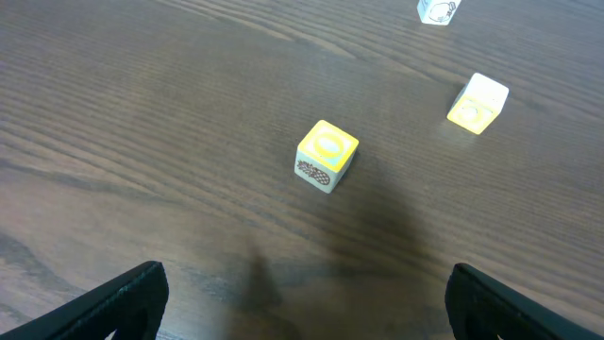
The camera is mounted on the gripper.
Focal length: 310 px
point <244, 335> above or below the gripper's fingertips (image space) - below
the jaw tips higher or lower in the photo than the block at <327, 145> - lower
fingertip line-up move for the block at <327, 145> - right by 1.5 cm, then up by 0.2 cm
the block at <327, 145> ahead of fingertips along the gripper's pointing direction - 10.8 cm
